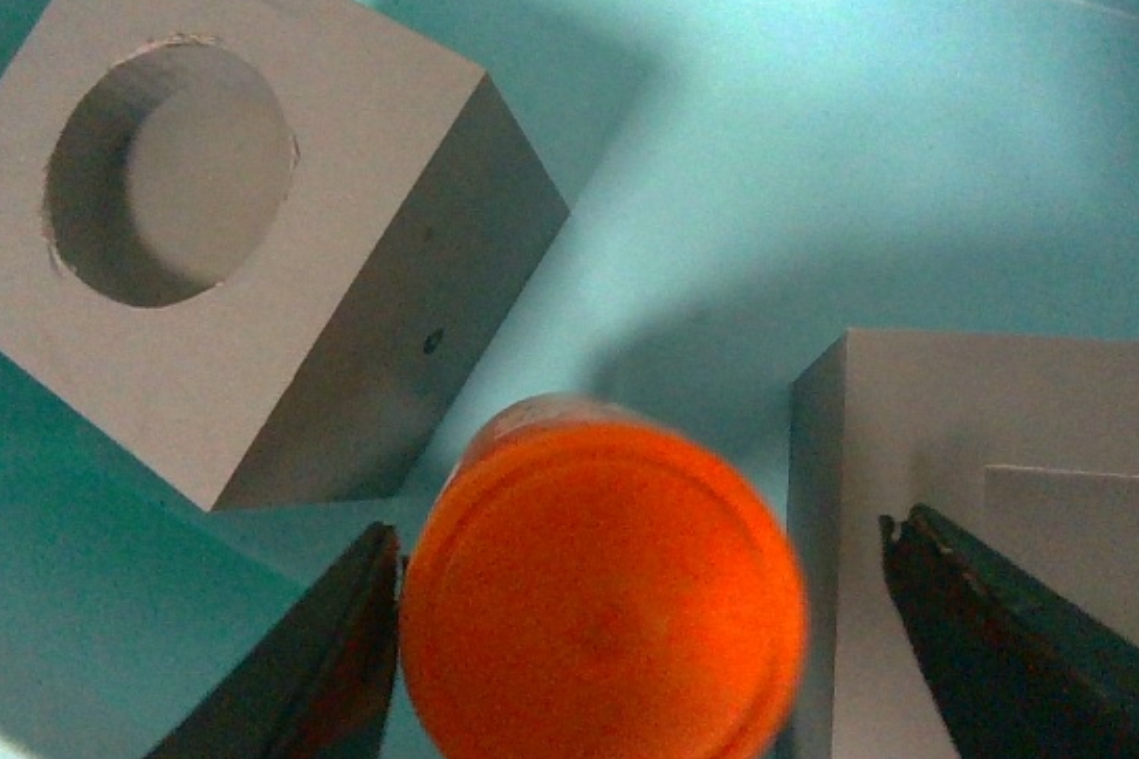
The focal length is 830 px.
<question>Which way, left or right, should the box near <234, 209> be dragged across the image to reach the orange cylinder?</question>
<answer>right</answer>
<question>Compared with 20 cm, is the box near <234, 209> narrower?</question>
<answer>yes</answer>
<question>Answer up or down. In the frame, which way is the orange cylinder from the box near <234, 209>?</question>
<answer>down</answer>
<question>compared to the orange cylinder, is the box near <234, 209> farther from or closer to the camera?</question>
<answer>farther</answer>
